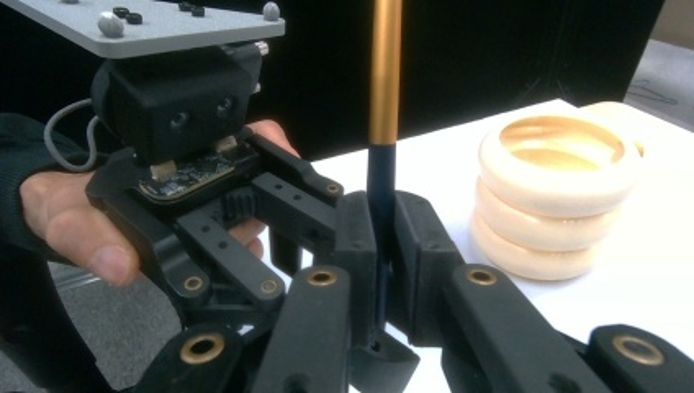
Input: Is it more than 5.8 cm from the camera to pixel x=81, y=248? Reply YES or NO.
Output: YES
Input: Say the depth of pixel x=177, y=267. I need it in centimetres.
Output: 11.8 cm, roughly.
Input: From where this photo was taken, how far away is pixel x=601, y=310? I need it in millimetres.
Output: Estimated at 248 mm.
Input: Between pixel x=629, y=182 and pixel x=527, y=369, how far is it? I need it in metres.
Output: Close to 0.229 m.
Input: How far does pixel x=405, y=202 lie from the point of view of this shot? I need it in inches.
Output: That's 3.3 in.
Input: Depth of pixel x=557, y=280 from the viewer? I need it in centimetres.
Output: I'd estimate 26.9 cm.
